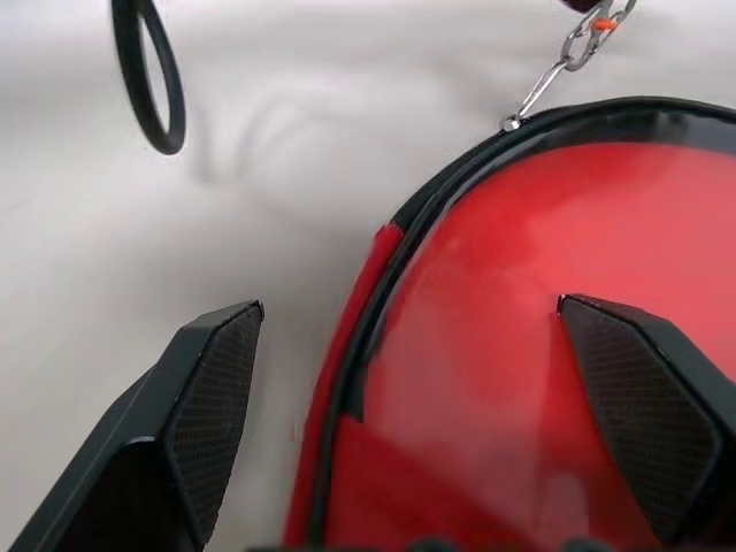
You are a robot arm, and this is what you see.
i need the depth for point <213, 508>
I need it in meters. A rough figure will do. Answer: 0.07 m
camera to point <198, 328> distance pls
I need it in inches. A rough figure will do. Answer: 3 in
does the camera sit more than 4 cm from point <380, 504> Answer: yes
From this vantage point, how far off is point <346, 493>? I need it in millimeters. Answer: 77 mm
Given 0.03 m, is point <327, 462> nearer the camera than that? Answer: no
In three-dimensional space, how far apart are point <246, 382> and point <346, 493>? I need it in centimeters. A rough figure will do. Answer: 3 cm
